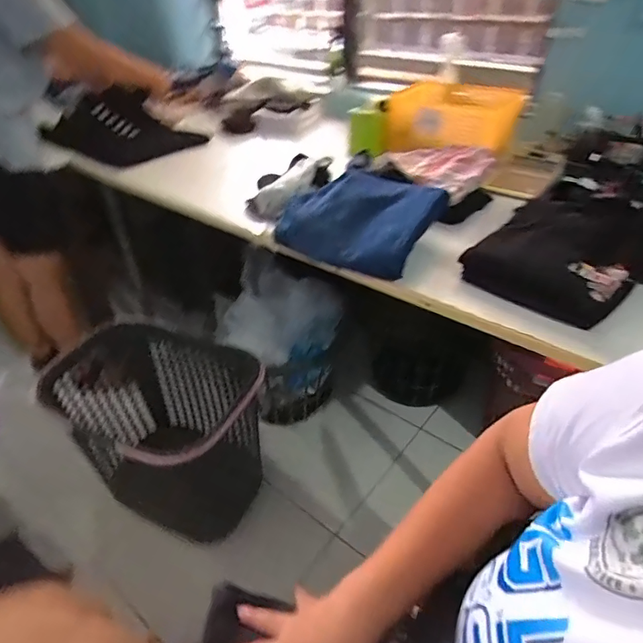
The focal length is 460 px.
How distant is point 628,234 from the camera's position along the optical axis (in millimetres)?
712

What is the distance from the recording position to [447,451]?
1259 mm

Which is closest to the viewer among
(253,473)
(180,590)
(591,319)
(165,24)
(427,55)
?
(591,319)

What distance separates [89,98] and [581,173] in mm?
1270

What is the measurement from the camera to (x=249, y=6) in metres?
1.614

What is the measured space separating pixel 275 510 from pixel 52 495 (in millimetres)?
619

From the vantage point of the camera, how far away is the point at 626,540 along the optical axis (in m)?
0.232

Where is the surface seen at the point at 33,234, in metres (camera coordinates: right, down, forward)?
(-0.806, -0.244, 1.276)

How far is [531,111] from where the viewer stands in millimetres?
1084

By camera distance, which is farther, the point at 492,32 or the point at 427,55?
the point at 427,55

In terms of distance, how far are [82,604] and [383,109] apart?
1.101 meters

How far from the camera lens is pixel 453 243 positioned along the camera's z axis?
2.646 feet

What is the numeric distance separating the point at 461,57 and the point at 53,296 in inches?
53.90

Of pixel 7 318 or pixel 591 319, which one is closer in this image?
pixel 591 319

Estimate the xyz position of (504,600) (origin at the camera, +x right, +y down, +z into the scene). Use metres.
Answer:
(0.106, 0.161, 0.272)

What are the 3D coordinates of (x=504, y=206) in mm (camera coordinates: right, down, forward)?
(352, -221, 906)

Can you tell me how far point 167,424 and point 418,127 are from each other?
0.987m

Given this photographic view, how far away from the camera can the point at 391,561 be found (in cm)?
44.6

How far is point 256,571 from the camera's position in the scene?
3.346ft

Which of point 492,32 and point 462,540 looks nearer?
point 462,540

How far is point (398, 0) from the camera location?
55.43 inches

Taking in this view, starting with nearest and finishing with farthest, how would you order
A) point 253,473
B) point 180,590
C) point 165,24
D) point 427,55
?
point 180,590
point 253,473
point 427,55
point 165,24

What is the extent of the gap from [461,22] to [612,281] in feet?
2.966
